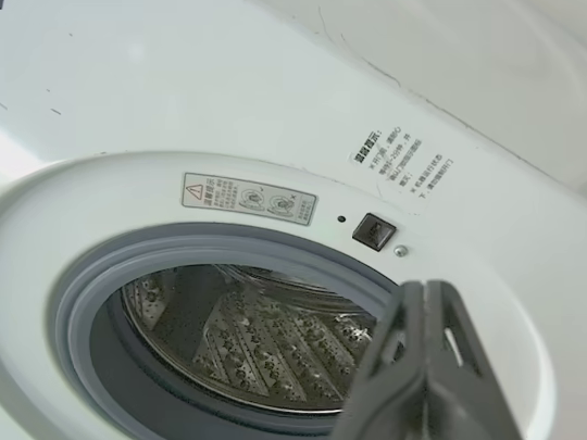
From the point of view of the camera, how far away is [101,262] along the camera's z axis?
415 millimetres

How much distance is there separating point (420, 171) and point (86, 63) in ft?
0.586

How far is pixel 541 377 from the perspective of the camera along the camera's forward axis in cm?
38.5

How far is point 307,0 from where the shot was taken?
11.41 inches

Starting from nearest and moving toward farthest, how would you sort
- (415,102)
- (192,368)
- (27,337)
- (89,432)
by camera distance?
(415,102)
(27,337)
(89,432)
(192,368)

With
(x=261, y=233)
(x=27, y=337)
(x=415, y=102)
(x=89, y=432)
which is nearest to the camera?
(x=415, y=102)

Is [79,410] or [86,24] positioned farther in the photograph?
[79,410]

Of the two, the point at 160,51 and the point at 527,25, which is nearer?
the point at 160,51

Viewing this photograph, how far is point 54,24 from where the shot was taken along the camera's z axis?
29.7 cm

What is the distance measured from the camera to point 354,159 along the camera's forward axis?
297mm

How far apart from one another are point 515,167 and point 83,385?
42.9 centimetres

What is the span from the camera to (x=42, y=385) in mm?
536

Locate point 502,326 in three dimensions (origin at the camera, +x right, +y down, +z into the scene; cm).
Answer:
(15.2, 7.8, 36.9)

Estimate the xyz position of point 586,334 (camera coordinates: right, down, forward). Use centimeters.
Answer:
(20.0, 7.8, 33.1)

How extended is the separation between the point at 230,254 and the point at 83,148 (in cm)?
10.8

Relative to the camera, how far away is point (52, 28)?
0.981 ft

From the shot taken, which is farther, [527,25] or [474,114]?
[527,25]

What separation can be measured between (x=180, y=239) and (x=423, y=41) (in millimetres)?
206

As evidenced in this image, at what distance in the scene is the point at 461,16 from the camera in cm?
44.6

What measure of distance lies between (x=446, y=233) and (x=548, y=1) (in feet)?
2.069

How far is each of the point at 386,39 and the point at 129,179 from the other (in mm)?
180

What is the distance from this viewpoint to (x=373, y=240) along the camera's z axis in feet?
1.155

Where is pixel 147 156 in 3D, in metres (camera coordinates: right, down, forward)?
(-0.084, -0.037, 0.349)
